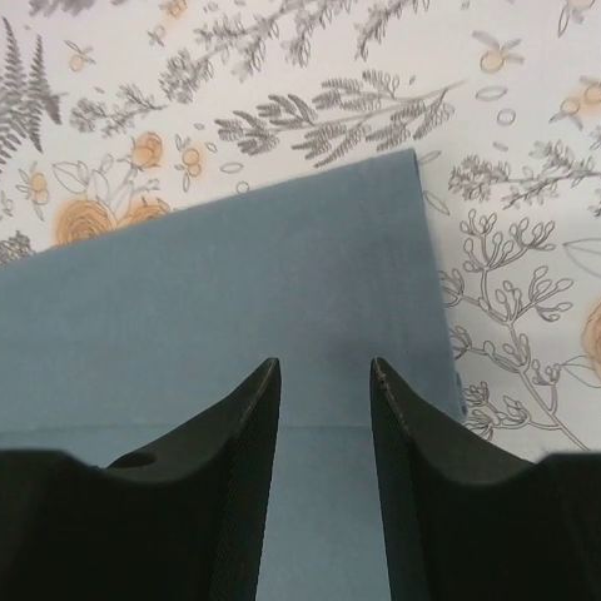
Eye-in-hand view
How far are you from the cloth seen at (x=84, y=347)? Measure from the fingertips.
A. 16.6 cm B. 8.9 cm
A
